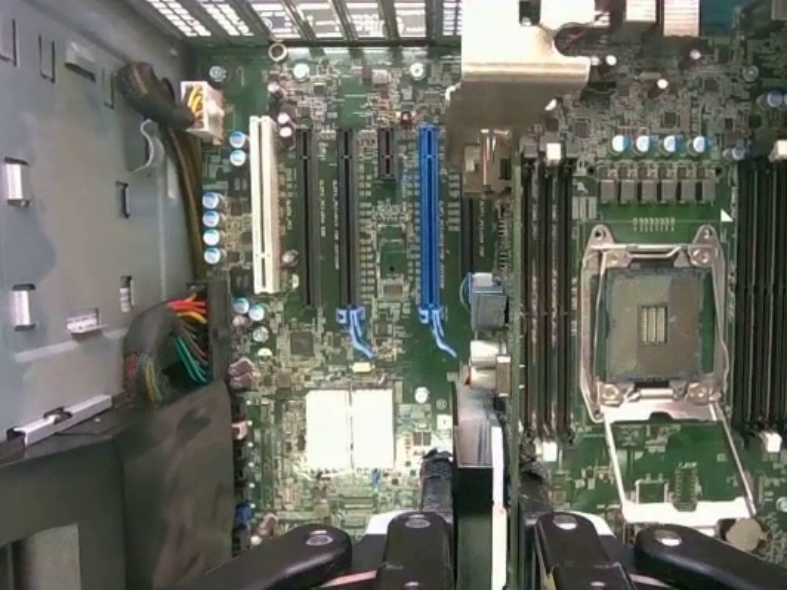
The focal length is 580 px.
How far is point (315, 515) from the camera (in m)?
0.307
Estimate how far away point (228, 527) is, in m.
0.276
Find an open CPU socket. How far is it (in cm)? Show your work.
Pixel: (651, 321)
Edges: (581, 386), (726, 369)
Apparent size = sqrt((726 - 581)^2 + (386 - 369)^2) = 146 px
Real size: about 7.8 cm
Depth = focal length * real size / apparent size = 580 * 7.8 / 146 = 31.0 cm
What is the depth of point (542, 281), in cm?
29.9
